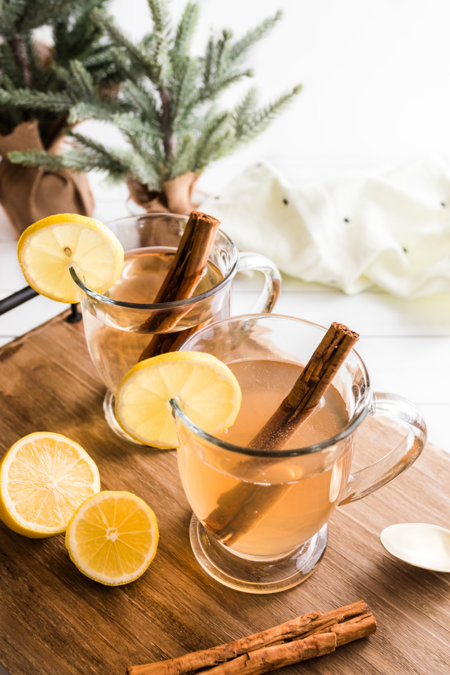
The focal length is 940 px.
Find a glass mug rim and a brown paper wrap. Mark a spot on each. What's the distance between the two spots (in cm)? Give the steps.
Glass mug rim: pixel (278, 453), depth ~ 38.4 cm
Brown paper wrap: pixel (166, 196), depth ~ 74.5 cm
Difference across the image ~ 17.3 cm
Depth difference = 74.5 - 38.4 = 36.1 cm
Straight-line distance = sqrt(difference across the image**2 + depth difference**2) = sqrt(17.3**2 + 36.1**2) = 40.0 cm
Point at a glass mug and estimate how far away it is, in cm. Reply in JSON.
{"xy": [284, 476], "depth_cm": 40.6}
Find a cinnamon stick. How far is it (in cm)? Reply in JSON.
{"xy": [277, 436], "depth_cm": 43.0}
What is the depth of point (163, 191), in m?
0.746
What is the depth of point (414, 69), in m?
0.995
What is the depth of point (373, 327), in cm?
70.6
